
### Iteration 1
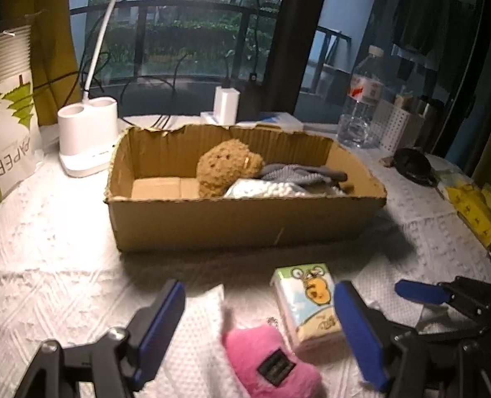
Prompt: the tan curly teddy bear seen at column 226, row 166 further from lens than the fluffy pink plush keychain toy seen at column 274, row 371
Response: Yes.


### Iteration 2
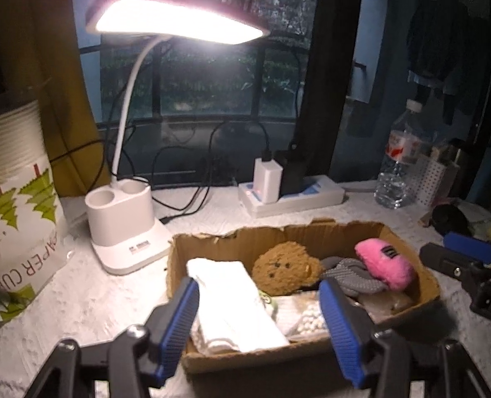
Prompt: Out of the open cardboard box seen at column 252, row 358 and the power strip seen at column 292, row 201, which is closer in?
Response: The open cardboard box.

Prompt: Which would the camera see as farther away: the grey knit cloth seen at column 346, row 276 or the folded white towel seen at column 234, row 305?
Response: The grey knit cloth.

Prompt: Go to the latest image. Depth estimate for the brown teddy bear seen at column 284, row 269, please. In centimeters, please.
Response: 24.2 centimetres.

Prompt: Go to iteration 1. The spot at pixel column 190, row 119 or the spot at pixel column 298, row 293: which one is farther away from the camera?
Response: The spot at pixel column 190, row 119.

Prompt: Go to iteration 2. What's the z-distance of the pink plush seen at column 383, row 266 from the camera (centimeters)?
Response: 22.2 centimetres.

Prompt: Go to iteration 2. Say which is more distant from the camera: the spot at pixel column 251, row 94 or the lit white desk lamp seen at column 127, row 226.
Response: The spot at pixel column 251, row 94.

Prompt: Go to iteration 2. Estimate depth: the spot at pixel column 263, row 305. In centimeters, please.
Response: 21.6 centimetres.

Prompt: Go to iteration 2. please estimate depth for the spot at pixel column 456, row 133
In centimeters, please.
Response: 114.8 centimetres.

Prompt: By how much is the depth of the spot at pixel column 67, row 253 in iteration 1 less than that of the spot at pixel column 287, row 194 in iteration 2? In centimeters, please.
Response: 22.8 centimetres.

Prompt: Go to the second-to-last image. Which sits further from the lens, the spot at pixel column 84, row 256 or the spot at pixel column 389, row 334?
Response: The spot at pixel column 84, row 256.

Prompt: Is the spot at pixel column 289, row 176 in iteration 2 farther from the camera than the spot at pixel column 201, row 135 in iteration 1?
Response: Yes.

